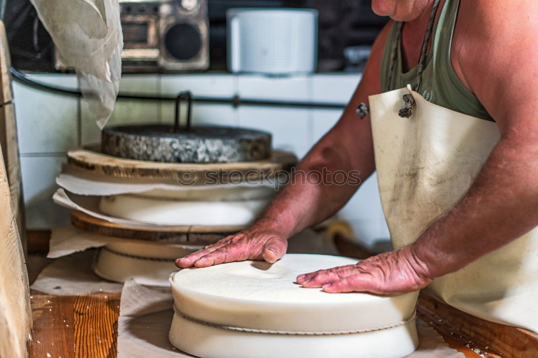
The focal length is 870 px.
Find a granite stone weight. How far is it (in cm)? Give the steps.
Location: (186, 144)
Edge pixels: (101, 141), (270, 145)
Span in pixels = √((270 − 101)² + (145 − 141)²) = 169 px
True span ≈ 35.9 cm
Depth = focal length × true span ÷ span in pixels = 870 × 35.9 ÷ 169 = 184.8 cm
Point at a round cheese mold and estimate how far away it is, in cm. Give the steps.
Location: (285, 314)
Edge pixels: (175, 303), (414, 323)
Span in pixels = √((414 − 175)² + (323 − 303)²) = 240 px
True span ≈ 39.1 cm
Depth = focal length × true span ÷ span in pixels = 870 × 39.1 ÷ 240 = 141.7 cm
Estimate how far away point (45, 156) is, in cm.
219.6
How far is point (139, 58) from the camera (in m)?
2.248
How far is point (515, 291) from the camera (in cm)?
151.6
